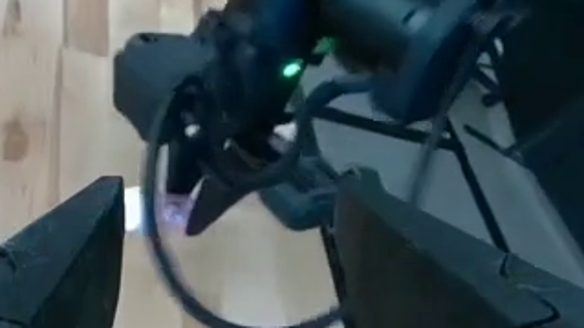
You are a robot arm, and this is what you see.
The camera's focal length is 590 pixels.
> How far away does the spot at pixel 216,310 sit from the point where this was shot? No need to be exact. Spell it out.
four hundred five millimetres
> Say the depth of the spot at pixel 271,250. No need to be exact. Spell it out.
four hundred sixty millimetres
> Distance between the spot at pixel 562,240 and the spot at pixel 487,308 please
No need to be exact. Spell it out.
two thousand five hundred thirty-five millimetres
> Does the spot at pixel 19,226 sit beyond the 500 millimetres mark from the camera?
no
> More than 28 millimetres between the camera and the spot at pixel 487,308?
yes
